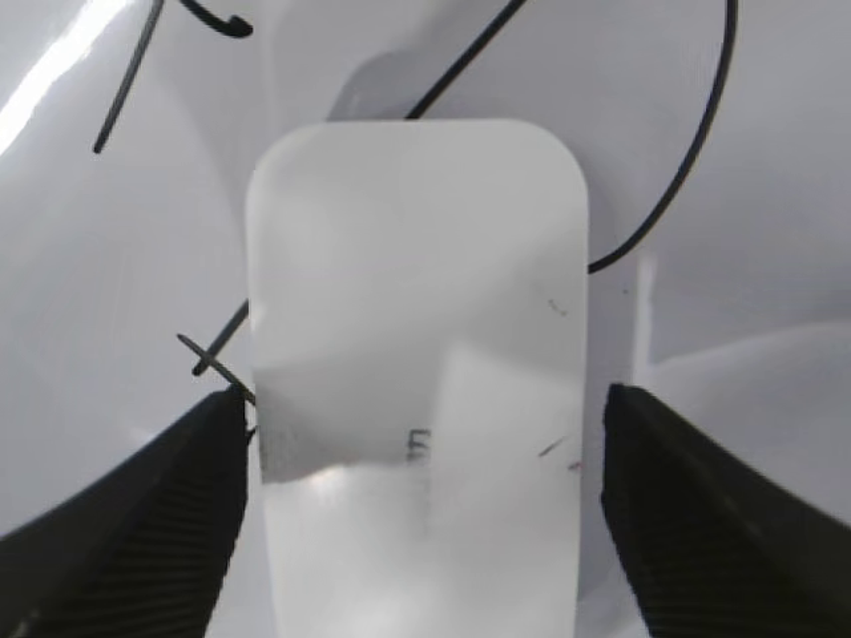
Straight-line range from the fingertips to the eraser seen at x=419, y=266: 0.03 meters.
